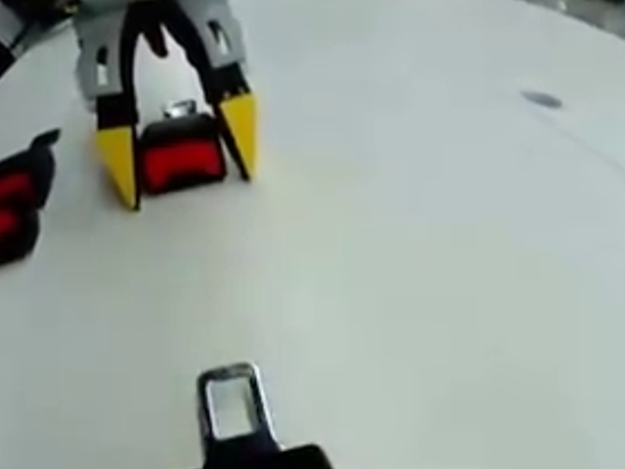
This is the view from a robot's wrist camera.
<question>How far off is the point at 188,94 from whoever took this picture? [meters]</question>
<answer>0.420 m</answer>
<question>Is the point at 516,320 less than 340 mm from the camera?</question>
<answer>Yes</answer>
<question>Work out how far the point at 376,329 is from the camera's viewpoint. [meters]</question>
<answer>0.180 m</answer>
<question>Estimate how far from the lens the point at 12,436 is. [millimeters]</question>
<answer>142 mm</answer>
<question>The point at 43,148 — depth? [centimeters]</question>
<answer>30.8 cm</answer>
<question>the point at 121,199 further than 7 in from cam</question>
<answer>Yes</answer>
